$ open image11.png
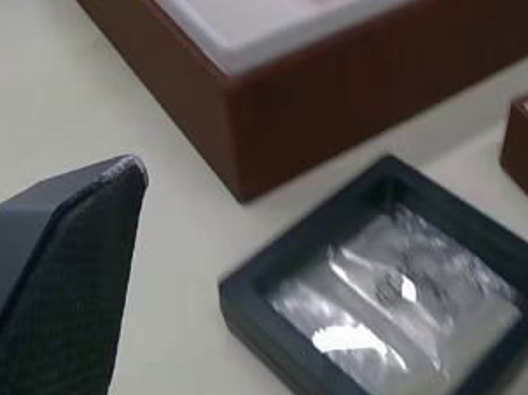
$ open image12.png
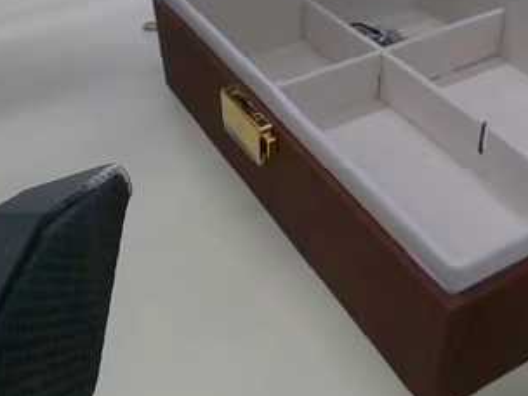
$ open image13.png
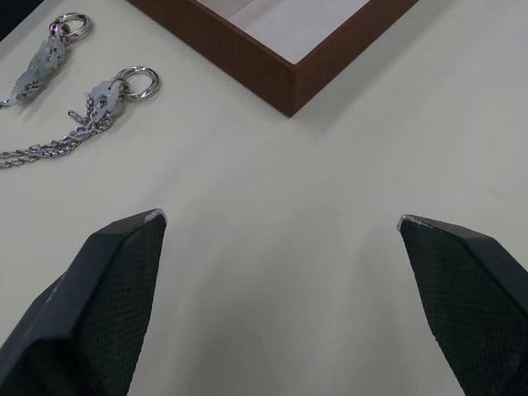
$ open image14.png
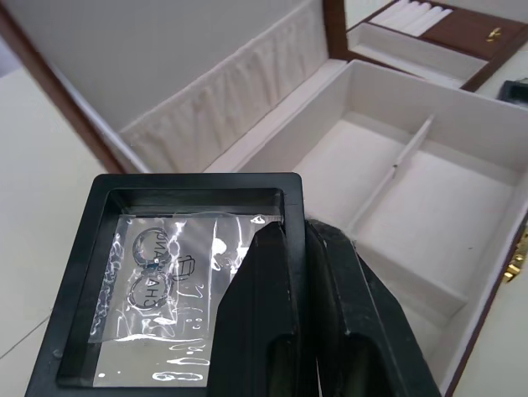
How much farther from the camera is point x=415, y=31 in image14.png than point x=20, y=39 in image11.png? 72 millimeters
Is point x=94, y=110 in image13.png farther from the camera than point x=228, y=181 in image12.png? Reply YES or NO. NO
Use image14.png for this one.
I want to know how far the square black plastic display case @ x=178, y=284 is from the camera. 100 millimeters
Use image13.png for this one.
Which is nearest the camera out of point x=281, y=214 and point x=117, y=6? point x=281, y=214
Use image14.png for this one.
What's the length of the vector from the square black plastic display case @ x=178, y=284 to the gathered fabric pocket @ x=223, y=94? 160 millimeters
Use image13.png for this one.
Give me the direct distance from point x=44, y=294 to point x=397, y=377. 88 millimeters
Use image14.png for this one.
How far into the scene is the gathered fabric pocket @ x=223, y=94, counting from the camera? 227 millimeters
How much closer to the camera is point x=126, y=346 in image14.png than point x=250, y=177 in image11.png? 125 millimeters
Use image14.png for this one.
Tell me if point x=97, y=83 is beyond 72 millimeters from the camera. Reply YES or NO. YES
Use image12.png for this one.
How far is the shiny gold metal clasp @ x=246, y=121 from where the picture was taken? 249 millimeters
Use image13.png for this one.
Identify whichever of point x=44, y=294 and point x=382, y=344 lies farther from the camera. point x=382, y=344
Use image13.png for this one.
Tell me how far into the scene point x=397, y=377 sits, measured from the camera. 93 millimeters
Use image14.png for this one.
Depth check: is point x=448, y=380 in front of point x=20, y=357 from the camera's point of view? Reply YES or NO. YES
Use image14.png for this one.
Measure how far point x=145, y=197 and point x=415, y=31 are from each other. 383 millimeters
